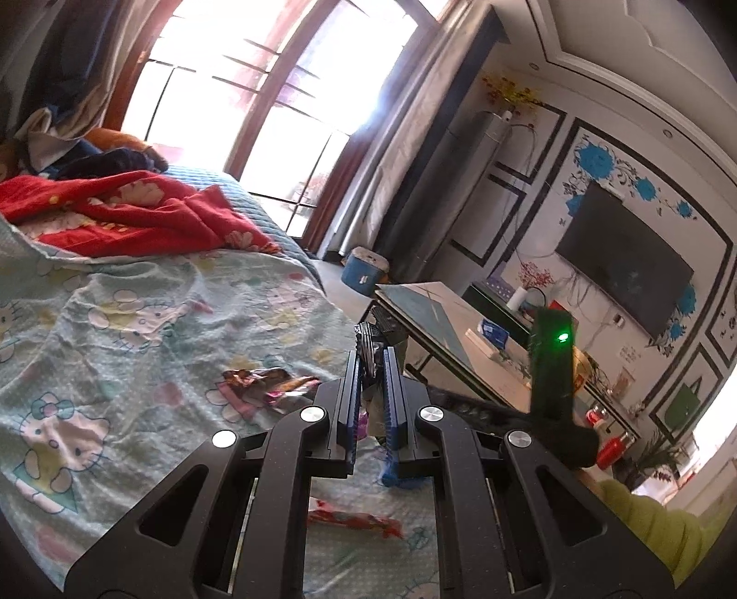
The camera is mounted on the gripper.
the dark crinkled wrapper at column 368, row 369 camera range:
12 cm
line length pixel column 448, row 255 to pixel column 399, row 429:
271 cm
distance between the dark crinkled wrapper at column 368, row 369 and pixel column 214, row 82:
166 cm
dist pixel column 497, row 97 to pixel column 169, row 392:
303 cm
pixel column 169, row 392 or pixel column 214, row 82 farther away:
pixel column 214, row 82
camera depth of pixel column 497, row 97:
203 cm
